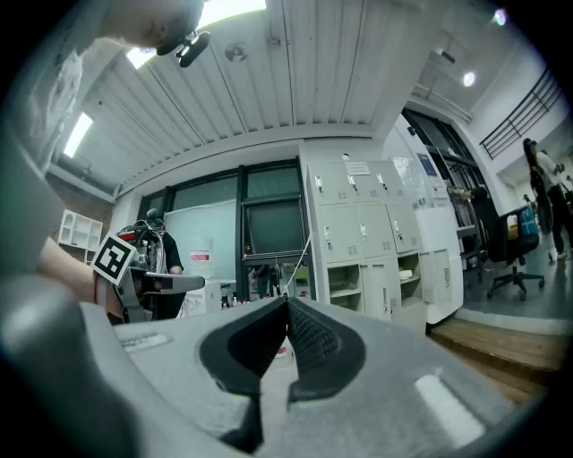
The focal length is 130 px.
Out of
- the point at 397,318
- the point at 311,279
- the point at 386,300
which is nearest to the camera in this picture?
the point at 386,300

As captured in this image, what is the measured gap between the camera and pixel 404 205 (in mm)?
991

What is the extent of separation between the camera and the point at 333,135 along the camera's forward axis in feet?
5.796

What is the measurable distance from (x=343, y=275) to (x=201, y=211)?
2305 millimetres

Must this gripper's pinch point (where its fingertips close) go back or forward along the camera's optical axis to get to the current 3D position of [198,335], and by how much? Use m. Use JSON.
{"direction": "back", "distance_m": 0.064}

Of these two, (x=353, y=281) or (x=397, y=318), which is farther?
(x=353, y=281)

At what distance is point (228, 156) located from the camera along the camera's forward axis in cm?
190.2

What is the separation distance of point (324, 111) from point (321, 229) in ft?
5.928

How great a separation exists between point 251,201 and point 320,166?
113.5 cm

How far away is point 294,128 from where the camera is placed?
1.782 metres

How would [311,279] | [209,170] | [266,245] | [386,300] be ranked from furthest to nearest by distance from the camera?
[209,170] > [266,245] > [311,279] > [386,300]

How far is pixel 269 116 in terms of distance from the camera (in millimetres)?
1597

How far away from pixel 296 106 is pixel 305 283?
2.395 meters

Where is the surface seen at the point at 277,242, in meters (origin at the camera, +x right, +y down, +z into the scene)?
(-0.137, 0.180, 1.827)

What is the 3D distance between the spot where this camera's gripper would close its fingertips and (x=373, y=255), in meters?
1.060

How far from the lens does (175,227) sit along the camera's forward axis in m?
2.054

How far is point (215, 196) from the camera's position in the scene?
2.168 meters

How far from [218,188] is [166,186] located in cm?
139.9

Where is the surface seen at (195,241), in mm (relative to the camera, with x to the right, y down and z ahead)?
(-966, 129, 1252)

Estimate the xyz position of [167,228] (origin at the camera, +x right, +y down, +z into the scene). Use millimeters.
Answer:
(-2283, -21, 2074)

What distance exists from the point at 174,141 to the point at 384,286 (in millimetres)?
3202

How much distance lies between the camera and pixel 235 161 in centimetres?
204.2

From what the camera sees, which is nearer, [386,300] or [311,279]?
[386,300]

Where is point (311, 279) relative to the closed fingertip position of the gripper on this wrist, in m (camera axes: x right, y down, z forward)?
(0.303, 0.589, 1.558)

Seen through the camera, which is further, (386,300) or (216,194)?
(216,194)

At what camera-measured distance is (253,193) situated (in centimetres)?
213.6

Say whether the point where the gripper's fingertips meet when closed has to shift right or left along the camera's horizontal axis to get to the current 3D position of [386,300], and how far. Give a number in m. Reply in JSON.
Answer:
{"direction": "right", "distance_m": 0.574}
